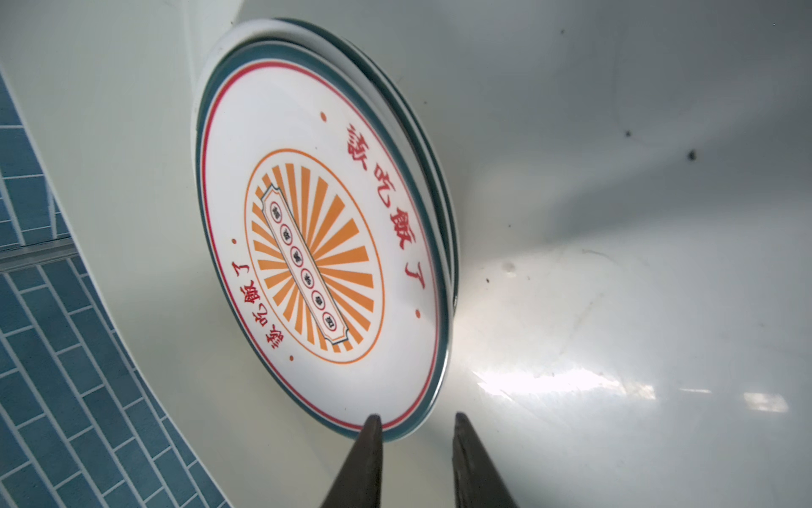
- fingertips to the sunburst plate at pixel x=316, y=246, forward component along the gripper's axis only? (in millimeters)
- About 66 millimeters, forward only.
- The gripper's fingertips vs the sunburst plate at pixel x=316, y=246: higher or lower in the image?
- In the image, the gripper's fingertips appear lower than the sunburst plate at pixel x=316, y=246.
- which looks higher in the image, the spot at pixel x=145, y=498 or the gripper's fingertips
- The gripper's fingertips are higher in the image.
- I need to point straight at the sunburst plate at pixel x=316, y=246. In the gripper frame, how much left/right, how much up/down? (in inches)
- Shift 1.8 inches to the left and 1.2 inches up.
